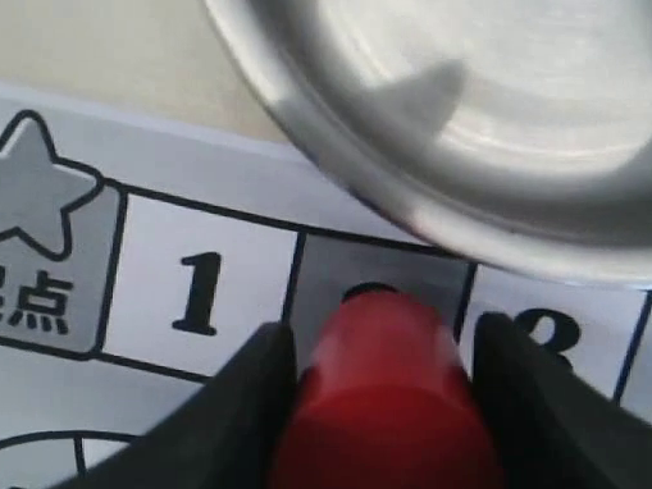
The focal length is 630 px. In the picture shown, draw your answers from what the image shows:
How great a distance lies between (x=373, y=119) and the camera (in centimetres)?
15.4

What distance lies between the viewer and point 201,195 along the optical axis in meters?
0.17

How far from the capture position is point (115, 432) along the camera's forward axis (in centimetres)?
18.0

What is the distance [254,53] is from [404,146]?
5.3cm

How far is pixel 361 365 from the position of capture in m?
0.10

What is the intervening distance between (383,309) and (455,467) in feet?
0.14

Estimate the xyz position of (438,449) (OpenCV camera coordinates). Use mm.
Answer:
(16, 28, 88)

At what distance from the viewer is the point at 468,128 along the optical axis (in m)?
0.16

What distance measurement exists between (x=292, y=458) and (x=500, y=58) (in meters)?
0.11

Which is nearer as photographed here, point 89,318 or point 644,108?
point 644,108

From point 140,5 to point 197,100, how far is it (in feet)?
0.09

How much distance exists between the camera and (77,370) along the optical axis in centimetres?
17.7

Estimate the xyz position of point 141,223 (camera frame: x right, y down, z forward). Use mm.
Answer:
(-48, -6, 169)

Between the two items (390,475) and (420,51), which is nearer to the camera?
(390,475)

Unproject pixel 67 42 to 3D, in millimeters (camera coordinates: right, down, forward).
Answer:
(-65, -51, 161)

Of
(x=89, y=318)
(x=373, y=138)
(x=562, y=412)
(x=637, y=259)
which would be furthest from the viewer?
(x=89, y=318)

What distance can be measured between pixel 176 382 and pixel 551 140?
0.387ft

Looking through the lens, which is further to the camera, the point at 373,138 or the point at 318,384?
the point at 373,138

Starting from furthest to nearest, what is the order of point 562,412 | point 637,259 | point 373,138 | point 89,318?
point 89,318 > point 373,138 > point 637,259 > point 562,412

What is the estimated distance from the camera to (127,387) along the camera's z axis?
6.98 inches

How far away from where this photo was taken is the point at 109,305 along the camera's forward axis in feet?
0.57

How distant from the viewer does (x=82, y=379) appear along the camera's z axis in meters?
0.18

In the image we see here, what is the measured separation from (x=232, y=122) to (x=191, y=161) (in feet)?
0.05
